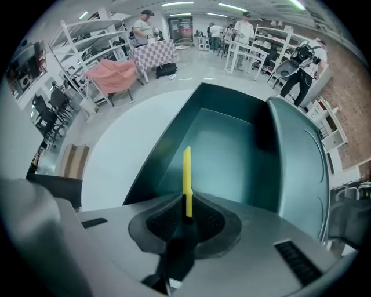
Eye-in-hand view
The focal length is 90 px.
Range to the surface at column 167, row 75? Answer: Approximately 188.8 cm.
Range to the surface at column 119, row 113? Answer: Approximately 139.9 cm.
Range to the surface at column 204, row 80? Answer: Approximately 169.1 cm.
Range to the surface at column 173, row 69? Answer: Approximately 178.3 cm.
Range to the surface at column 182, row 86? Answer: Approximately 159.6 cm.
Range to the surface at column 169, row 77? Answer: Approximately 175.0 cm.
